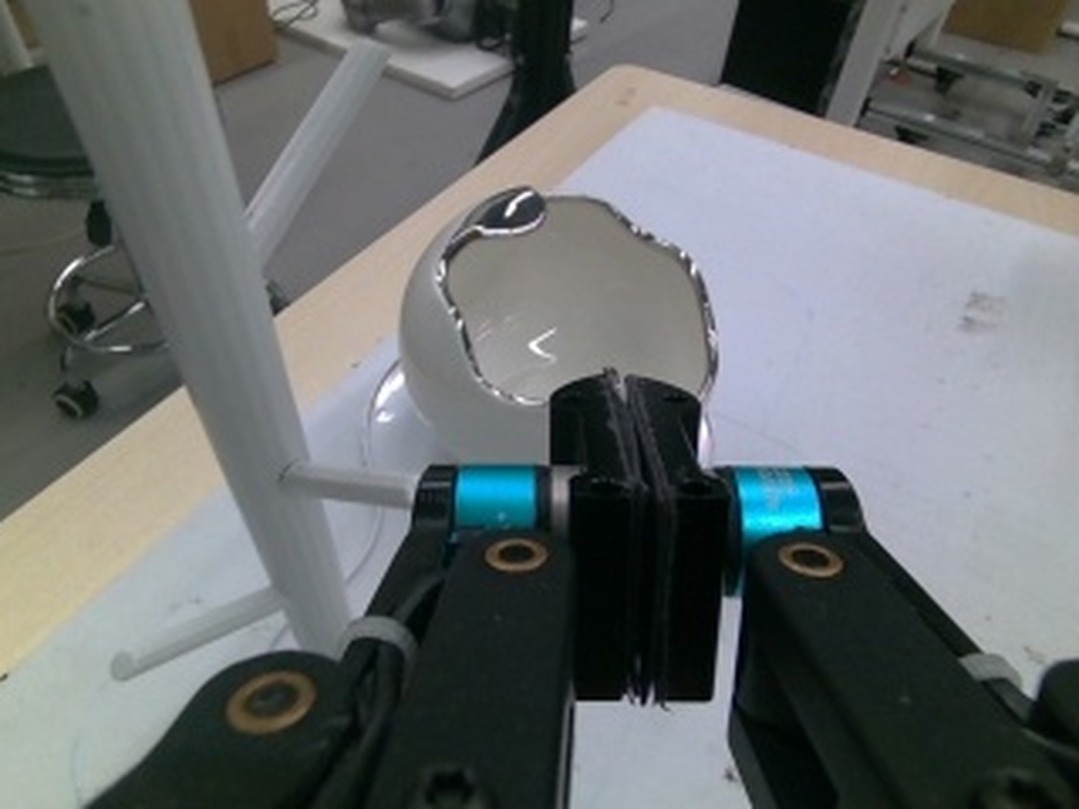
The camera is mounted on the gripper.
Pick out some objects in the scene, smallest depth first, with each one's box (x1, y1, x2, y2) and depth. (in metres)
white broken-egg bowl: [398, 189, 718, 462], 0.337 m
clear glass plate: [361, 361, 715, 472], 0.343 m

